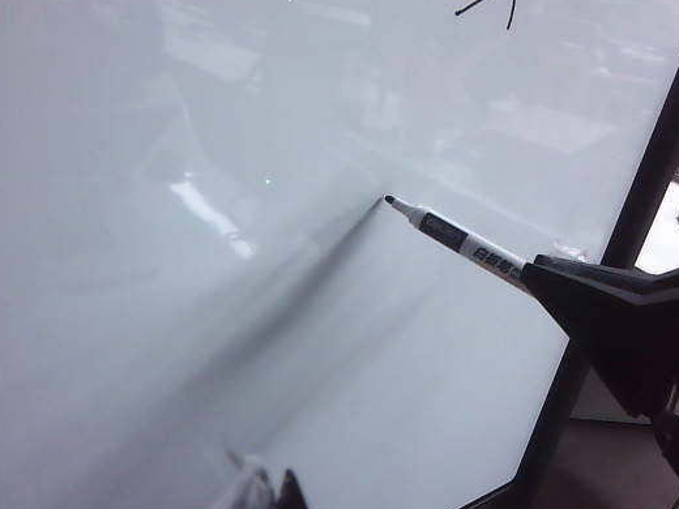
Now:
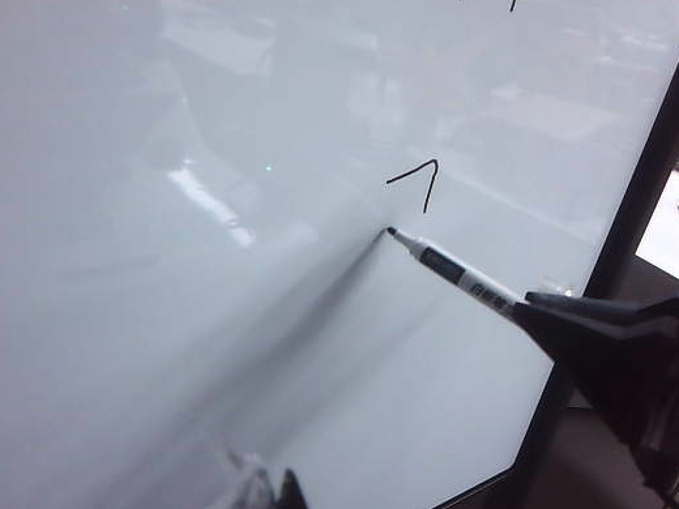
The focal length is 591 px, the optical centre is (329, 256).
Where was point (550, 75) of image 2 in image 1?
[548, 87]
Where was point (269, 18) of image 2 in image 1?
[269, 32]
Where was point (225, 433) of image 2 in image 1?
[224, 446]
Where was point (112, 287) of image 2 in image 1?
[112, 300]
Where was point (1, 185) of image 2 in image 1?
[1, 198]
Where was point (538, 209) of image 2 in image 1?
[538, 220]
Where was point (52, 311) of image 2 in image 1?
[51, 323]
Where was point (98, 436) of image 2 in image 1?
[97, 449]
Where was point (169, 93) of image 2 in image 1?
[169, 106]
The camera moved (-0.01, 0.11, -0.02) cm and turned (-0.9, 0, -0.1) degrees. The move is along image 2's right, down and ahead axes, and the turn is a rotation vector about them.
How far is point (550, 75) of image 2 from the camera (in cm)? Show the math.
Match in image 1: (548, 87)
Lens distortion: small
Corrected for the turn = (548, 87) rotated by (0.9, 0, 0.1) degrees = (549, 77)
Shift in y = 77 − 75 = 2 px, too small to triangulate
Depth by eye ≈ 41.5 cm
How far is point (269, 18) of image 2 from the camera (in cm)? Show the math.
Match in image 1: (269, 32)
Lens distortion: small
Corrected for the turn = (269, 32) rotated by (0.9, 0, 0.1) degrees = (269, 21)
Shift in y = 21 − 18 = 3 px, too small to triangulate
Depth by eye ≈ 27.5 cm
